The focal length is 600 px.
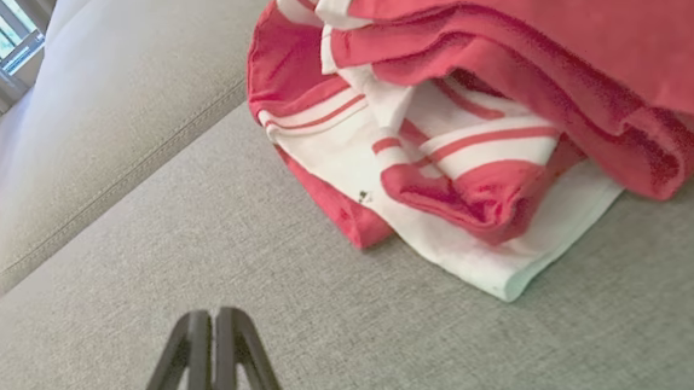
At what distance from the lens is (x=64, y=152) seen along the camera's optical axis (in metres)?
0.616

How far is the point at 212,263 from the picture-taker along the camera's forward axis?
0.848 ft

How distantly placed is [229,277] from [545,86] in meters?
0.134

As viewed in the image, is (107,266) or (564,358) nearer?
(564,358)

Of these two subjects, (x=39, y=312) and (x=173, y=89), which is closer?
(x=39, y=312)

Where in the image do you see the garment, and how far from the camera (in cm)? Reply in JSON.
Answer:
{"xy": [568, 40], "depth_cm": 17.6}

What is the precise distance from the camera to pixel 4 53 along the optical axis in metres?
3.363

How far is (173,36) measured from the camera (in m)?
0.673

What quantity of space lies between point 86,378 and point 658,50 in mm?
231

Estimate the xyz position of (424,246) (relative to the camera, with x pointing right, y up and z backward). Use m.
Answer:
(0.024, -0.017, -0.198)

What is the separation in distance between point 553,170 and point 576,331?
4.6 cm

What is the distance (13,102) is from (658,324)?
12.541ft

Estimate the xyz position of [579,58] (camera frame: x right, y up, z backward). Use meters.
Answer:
(0.060, 0.035, -0.183)

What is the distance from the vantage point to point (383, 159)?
19.4 cm

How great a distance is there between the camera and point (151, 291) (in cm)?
26.5

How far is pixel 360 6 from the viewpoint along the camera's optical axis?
21.8 cm

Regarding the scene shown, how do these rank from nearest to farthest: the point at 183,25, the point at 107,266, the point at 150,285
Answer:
1. the point at 150,285
2. the point at 107,266
3. the point at 183,25

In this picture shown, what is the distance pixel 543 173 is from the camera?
0.178m
